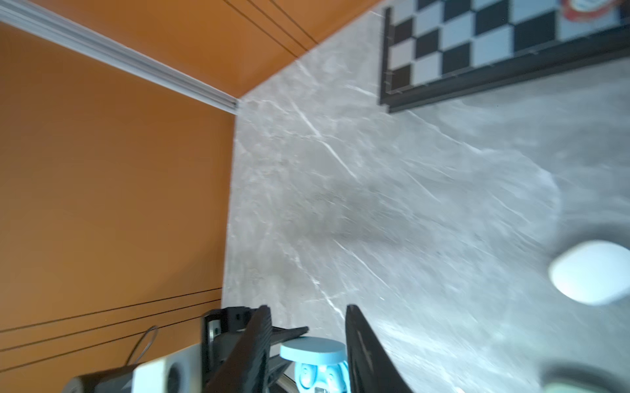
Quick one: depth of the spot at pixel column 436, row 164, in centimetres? 32.2
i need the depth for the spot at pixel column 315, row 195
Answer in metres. 0.481
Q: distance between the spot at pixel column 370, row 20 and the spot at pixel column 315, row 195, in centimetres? 34.4
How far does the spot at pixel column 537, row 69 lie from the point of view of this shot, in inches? 9.9
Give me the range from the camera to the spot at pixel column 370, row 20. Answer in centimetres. 43.2
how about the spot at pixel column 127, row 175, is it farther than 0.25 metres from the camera Yes
